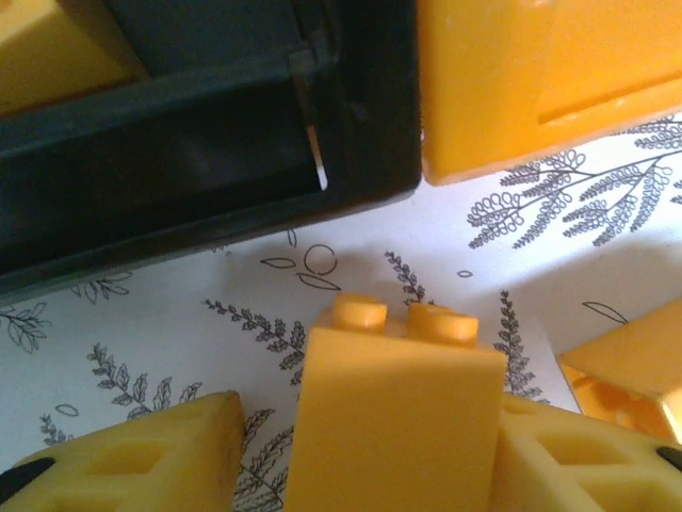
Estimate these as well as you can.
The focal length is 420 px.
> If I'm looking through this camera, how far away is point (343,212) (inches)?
About 3 in.
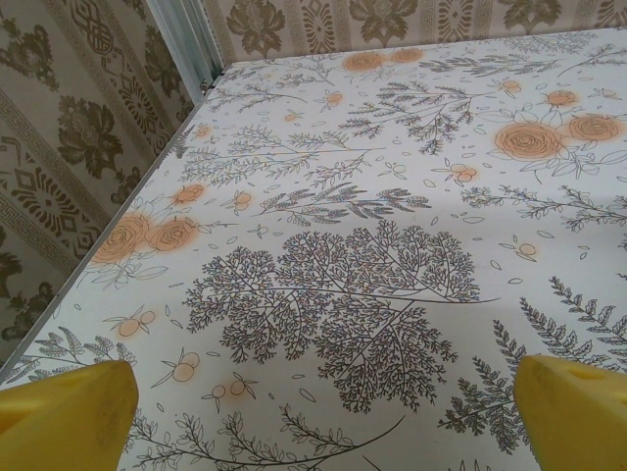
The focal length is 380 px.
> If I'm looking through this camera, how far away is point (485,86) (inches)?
About 12 in.
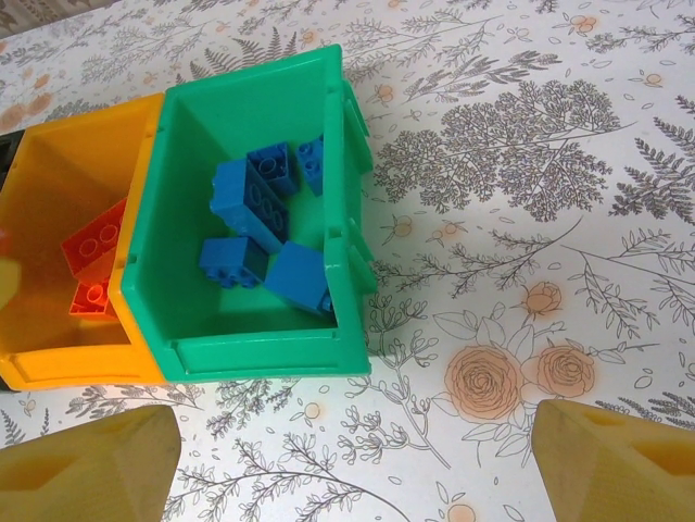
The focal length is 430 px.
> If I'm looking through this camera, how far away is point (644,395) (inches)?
About 8 in.
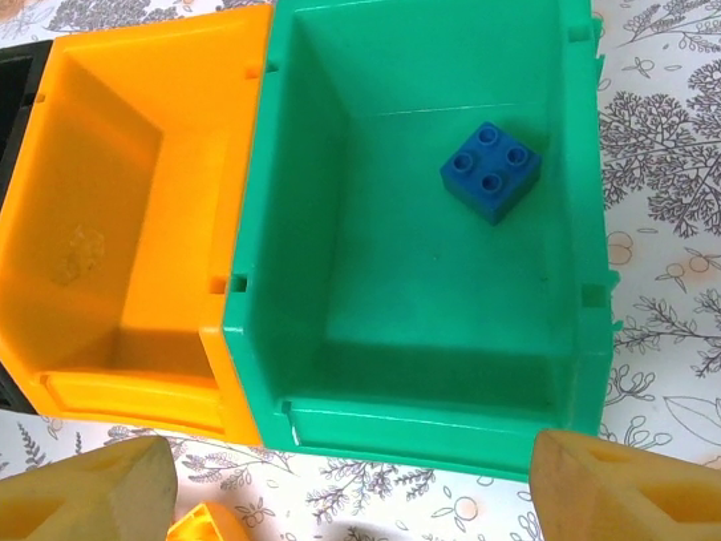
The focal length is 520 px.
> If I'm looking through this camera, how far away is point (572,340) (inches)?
About 6 in.
